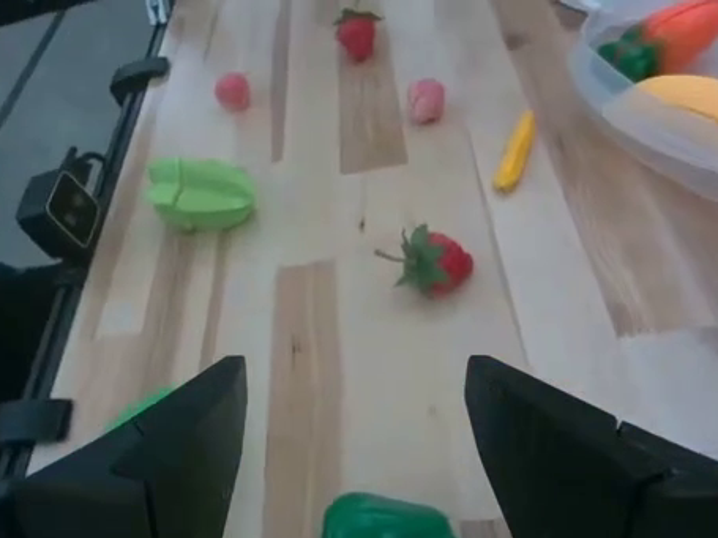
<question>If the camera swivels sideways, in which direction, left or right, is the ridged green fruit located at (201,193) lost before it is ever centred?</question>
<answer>right</answer>
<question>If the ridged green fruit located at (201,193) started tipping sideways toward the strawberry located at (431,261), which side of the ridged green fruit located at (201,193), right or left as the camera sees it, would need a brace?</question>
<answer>right</answer>
